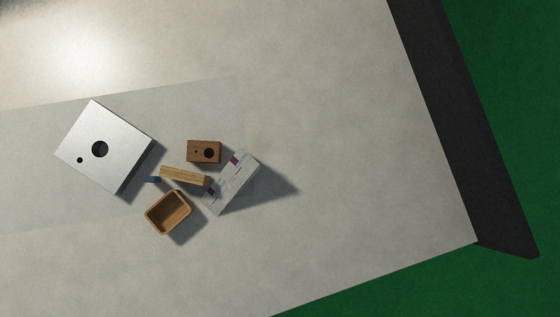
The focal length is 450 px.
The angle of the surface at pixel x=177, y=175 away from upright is 90°.
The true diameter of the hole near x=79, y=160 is 13 millimeters.
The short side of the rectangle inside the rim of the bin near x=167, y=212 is 56 millimeters.
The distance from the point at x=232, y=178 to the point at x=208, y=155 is 95 millimeters.
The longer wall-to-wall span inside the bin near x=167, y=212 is 78 millimeters.
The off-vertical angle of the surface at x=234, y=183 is 55°.
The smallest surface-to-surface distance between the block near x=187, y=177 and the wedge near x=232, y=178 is 6 millimeters.
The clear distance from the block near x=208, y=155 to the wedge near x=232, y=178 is 20 millimeters.
